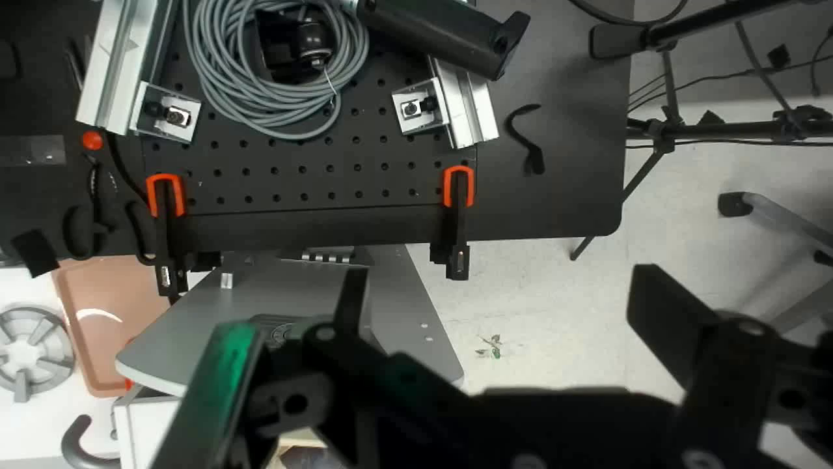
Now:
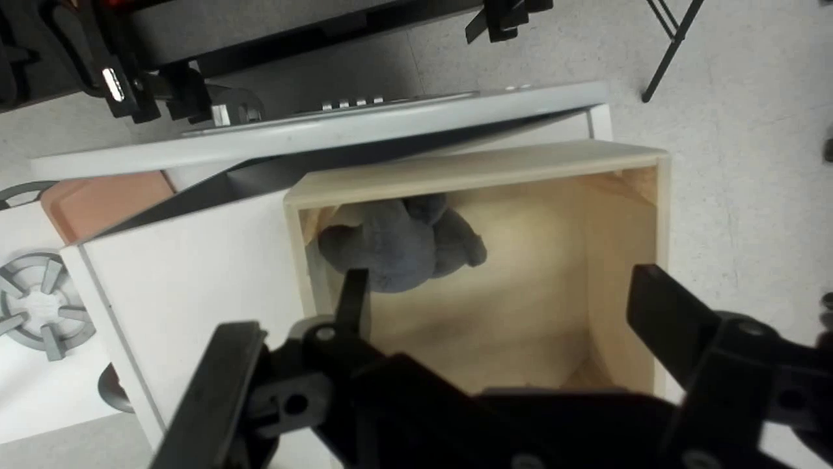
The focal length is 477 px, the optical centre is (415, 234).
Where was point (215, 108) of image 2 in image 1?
[224, 274]
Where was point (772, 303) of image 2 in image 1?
hidden
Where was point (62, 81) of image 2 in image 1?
[124, 248]
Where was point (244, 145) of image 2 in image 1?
hidden
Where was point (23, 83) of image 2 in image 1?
[97, 246]
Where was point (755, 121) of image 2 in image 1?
hidden
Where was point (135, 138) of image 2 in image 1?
hidden
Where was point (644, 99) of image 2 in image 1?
[572, 258]
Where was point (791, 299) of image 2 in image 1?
hidden
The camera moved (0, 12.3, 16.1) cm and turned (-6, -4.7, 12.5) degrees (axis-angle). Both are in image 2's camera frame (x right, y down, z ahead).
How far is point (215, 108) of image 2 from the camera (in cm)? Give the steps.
Same point in image 1: (224, 274)
Lens distortion: small
Corrected for the turn = (224, 274) rotated by (6, 4.7, -12.5) degrees = (276, 259)
Parallax in y = 259 - 108 = 151 px
Pixels from centre = 259 - 234 = 25 px
Depth = (focal length × move down - pixels from centre × move ahead) / parallax = (477 × 12.3 - 25 × 16.1) / 151 = (5867.1 - 402.5) / 151 = 5464.6 / 151 = 36.2 cm
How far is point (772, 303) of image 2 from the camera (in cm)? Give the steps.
Same point in image 1: hidden, so can't triangulate
Depth ≈ 114.6 cm
